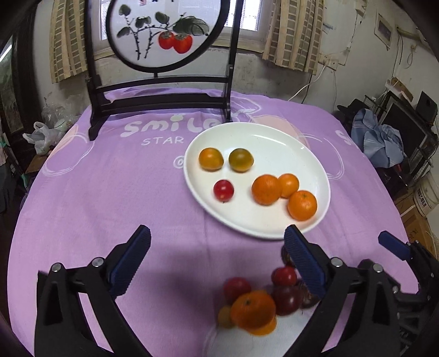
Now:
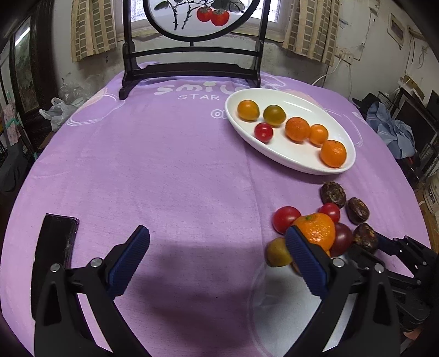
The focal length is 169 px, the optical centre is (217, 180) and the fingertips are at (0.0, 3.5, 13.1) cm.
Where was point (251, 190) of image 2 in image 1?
[206, 257]
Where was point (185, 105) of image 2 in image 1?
[148, 154]
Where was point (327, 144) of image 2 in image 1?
[295, 196]
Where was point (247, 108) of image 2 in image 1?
[209, 158]
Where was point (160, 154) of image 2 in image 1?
[122, 219]
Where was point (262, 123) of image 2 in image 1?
[222, 182]
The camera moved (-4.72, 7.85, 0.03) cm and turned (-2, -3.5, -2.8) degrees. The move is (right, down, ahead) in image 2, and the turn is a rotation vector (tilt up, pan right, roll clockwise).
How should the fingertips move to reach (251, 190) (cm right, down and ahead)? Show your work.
Same point in image 1: (206, 257)
Lens distortion: too large to triangulate
Estimated depth ≈ 19.8 cm
Right of the camera = (x − centre x) × depth ÷ focal length = (251 − 217) × 19.8 ÷ 169 = 4.0 cm
Down from the camera = (y − centre y) × depth ÷ focal length = (190 − 180) × 19.8 ÷ 169 = 1.2 cm
From the fingertips = (right, down, depth) − fingertips = (4.0, 1.2, 19.8) − (0.0, 3.5, 13.1) = (4.0, -2.3, 6.7) cm
Between the fingers? no
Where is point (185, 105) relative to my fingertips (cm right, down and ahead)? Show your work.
Same point in image 1: (148, 154)
Lens distortion: too large to triangulate
Estimated depth ≈ 30.3 cm
Right of the camera ≈ -6.1 cm
Down from the camera ≈ -14.6 cm
From the fingertips = (right, down, depth) − fingertips = (-6.1, -14.6, 30.3) − (0.0, 3.5, 13.1) = (-6.1, -18.1, 17.2) cm
Between the fingers? no
